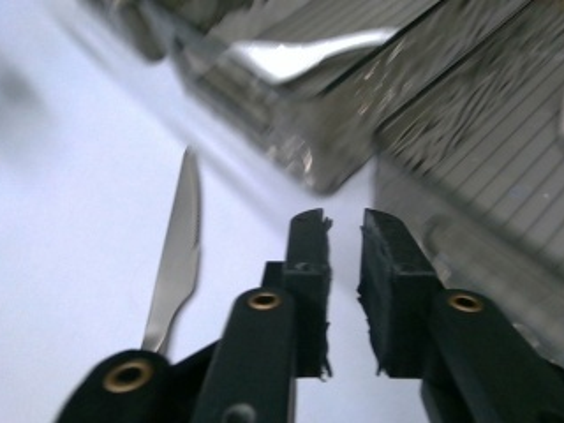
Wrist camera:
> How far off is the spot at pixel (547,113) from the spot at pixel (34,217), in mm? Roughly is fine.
Around 325 mm.
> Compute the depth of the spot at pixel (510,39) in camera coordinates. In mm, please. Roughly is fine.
Around 255 mm.
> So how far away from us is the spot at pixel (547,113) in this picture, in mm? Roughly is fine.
Around 220 mm.
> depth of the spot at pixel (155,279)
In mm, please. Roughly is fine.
Around 211 mm.
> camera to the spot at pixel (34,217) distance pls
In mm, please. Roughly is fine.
Around 252 mm.
